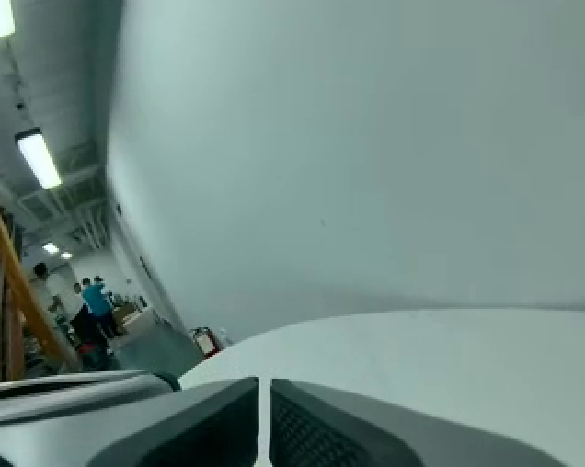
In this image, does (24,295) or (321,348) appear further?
(24,295)

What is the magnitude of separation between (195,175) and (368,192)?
76.2 cm

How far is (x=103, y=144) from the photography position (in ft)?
7.77

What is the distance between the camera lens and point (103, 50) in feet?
4.41

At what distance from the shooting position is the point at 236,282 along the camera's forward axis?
3.995 feet

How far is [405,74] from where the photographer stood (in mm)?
387

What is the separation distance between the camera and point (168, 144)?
1152 millimetres

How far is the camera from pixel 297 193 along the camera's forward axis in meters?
0.68

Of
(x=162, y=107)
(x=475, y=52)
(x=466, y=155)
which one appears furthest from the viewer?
(x=162, y=107)

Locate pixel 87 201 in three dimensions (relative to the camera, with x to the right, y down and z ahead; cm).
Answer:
(-310.0, -52.3, 360.1)

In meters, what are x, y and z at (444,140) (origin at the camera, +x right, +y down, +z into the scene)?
(0.230, -0.140, 0.393)

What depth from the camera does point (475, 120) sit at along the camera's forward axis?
34.7cm

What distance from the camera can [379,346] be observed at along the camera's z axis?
48.6 centimetres

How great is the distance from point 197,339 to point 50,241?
3.86 metres

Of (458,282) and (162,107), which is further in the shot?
(162,107)

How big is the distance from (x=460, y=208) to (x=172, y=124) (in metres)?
1.05

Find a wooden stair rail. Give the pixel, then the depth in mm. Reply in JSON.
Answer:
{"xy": [24, 293], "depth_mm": 1915}

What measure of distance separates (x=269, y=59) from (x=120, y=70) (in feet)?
4.09
